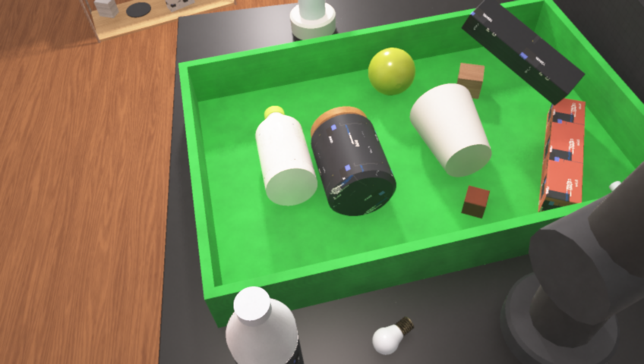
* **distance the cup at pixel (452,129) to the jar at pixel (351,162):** 14.6 centimetres
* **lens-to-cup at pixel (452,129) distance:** 70.0 centimetres
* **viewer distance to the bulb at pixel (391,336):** 58.9 centimetres
